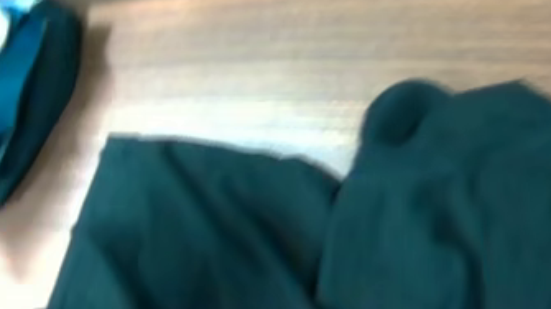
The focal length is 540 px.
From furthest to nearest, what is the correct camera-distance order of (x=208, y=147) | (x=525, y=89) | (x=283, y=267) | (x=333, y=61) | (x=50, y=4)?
(x=50, y=4) → (x=208, y=147) → (x=333, y=61) → (x=283, y=267) → (x=525, y=89)

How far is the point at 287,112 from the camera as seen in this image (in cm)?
48.0

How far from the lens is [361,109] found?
0.44 meters

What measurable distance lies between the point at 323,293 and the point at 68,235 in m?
0.30

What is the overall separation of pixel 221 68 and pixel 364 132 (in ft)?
0.65

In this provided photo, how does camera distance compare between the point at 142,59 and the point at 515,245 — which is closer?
the point at 515,245

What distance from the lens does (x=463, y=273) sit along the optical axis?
0.33m

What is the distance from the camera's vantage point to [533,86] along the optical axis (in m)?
0.36

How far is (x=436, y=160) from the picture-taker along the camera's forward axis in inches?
14.29

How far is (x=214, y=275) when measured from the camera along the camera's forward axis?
0.44 m

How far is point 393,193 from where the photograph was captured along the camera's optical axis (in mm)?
367

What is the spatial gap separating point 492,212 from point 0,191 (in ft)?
1.72

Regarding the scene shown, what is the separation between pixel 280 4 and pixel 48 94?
0.933 ft

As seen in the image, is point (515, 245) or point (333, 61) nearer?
point (515, 245)

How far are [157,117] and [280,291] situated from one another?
0.819ft

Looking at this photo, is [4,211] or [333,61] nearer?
[333,61]

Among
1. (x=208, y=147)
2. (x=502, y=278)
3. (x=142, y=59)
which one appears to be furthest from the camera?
(x=142, y=59)

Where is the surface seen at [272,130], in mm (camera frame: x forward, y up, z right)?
(482, 21, -1)

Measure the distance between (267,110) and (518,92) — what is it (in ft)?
0.74

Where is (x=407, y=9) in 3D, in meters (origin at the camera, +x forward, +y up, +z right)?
(0.450, 0.126, 0.114)

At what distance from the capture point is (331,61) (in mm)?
474

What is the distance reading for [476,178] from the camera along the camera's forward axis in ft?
1.14

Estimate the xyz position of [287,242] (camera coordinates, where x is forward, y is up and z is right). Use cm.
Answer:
(42.0, -6.8, 1.1)
